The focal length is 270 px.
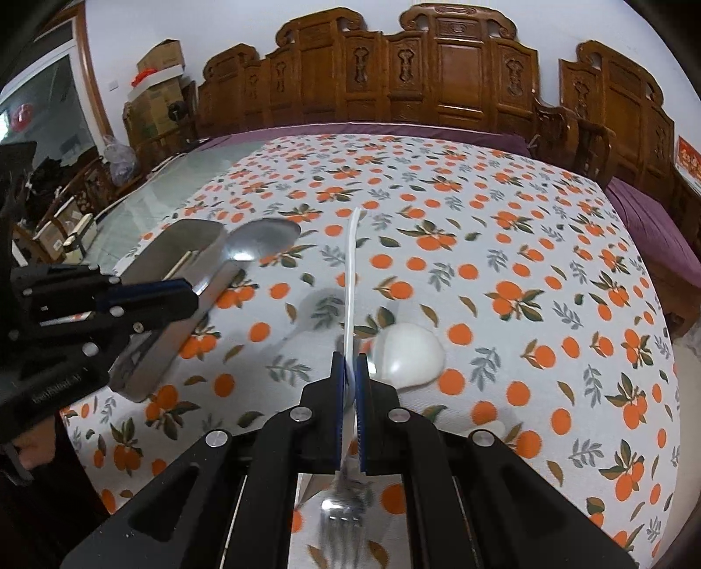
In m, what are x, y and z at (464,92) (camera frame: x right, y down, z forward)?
(0.489, -0.863, 0.825)

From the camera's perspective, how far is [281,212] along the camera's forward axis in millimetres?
359

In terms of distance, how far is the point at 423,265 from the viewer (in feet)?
0.844

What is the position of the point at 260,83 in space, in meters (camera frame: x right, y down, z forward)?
(-0.519, -1.250, 1.166)

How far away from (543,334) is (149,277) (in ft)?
1.439

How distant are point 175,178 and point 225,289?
634 millimetres

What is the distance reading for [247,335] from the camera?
0.229 meters

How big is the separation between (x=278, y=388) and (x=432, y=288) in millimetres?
158

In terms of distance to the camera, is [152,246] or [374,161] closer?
[152,246]

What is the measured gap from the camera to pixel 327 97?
1092 mm

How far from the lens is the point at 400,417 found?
7.7cm

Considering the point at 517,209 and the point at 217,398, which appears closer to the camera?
the point at 217,398

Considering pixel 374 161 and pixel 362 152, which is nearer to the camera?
pixel 374 161

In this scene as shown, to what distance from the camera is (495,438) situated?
0.062 metres

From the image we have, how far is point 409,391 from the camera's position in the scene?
0.588 feet

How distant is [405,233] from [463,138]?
2.750ft

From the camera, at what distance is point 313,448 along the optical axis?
0.227ft

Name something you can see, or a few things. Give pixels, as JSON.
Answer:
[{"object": "white ladle", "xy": [352, 280]}]
